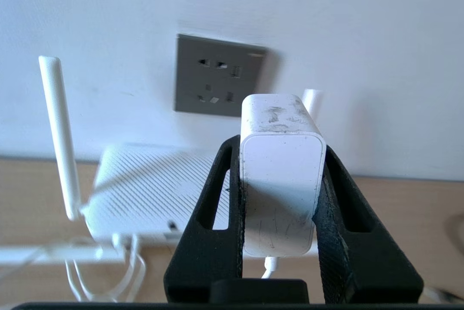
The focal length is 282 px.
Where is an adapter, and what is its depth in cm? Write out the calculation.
Pixel: (283, 172)
Edge pixels: (240, 175), (322, 175)
Size in pixels = 322 - 240 = 82 px
Physical size ~ 2.9 cm
Depth = focal length * physical size / size in pixels = 282 * 2.9 / 82 = 10.0 cm
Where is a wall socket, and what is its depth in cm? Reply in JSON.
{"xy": [217, 75], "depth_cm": 29.5}
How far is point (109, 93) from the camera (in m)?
0.30
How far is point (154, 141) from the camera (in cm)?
36.0
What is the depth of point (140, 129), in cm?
34.3
